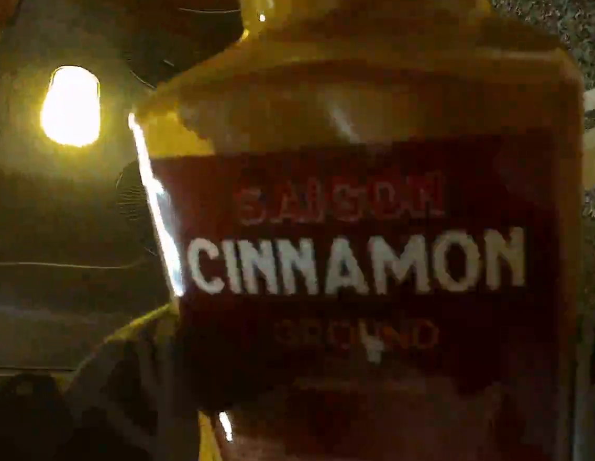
more remote of the surface at (228, 119) and the surface at (120, 241) = the surface at (120, 241)
the surface at (484, 344) z distance from camera = 8.2 cm
camera-to-surface at (334, 127) distance = 7.6 cm
